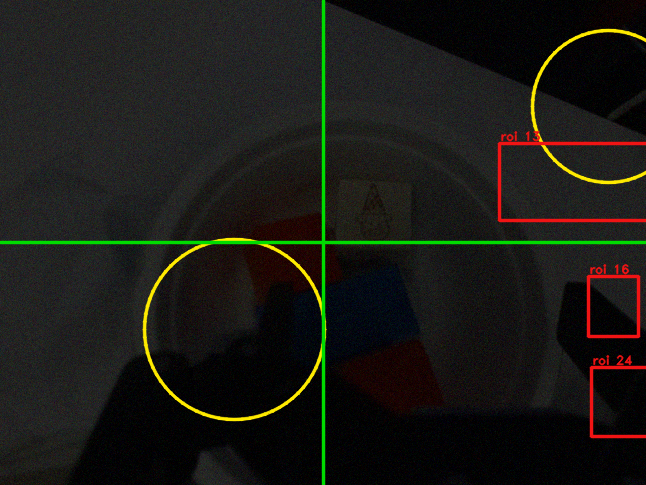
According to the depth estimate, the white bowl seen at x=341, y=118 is 19.4 centimetres from the camera.
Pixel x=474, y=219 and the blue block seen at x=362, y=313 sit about 6.9 centimetres from each other.
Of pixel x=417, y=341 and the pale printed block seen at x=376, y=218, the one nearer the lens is pixel x=417, y=341.
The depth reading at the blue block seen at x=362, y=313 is 19.5 centimetres.
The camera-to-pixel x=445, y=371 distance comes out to 21.7 centimetres.
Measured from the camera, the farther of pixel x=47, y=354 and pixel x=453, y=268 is pixel x=453, y=268.
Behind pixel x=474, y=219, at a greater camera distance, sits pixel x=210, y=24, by 3.6 centimetres.
